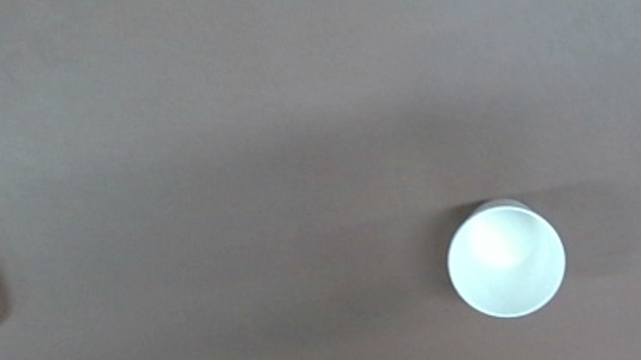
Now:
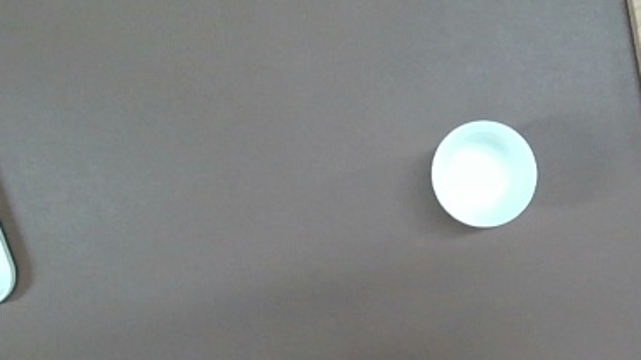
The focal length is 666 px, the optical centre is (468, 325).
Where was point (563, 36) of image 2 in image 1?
[604, 98]
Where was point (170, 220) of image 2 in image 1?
[160, 261]
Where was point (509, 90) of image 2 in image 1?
[540, 151]
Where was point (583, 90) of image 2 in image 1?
[621, 157]
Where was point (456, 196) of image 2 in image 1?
[473, 272]
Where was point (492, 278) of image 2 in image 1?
[503, 345]
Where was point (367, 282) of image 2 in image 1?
[370, 339]
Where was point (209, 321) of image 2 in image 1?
out of view
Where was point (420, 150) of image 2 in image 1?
[436, 207]
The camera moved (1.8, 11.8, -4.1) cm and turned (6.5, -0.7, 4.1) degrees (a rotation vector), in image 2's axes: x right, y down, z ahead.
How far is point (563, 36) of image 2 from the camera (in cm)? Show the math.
Same point in image 1: (604, 98)
Lens distortion: small
With the camera's turn undone = (604, 98) rotated by (-6.5, 0.7, -4.1) degrees = (595, 170)
Shift in y = 170 - 36 = 134 px
Pixels from centre = 170 - 325 = -155 px
Depth = (focal length · move down - pixels from centre · move ahead) / shift = (666 · 11.8 - (-155) · (-4.1)) / 134 = (7858.8 - 635.5) / 134 = 7223.3 / 134 = 53.9 cm
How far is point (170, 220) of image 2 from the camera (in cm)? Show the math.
Same point in image 1: (160, 261)
Lens distortion: small
With the camera's turn undone = (160, 261) rotated by (-6.5, 0.7, -4.1) degrees = (170, 359)
Shift in y = 359 - 220 = 139 px
Pixels from centre = 359 - 325 = 34 px
Depth = (focal length · move down - pixels from centre · move ahead) / shift = (666 · 11.8 - 34 · (-4.1)) / 139 = (7858.8 - (-139.4)) / 139 = 7998.2 / 139 = 57.5 cm
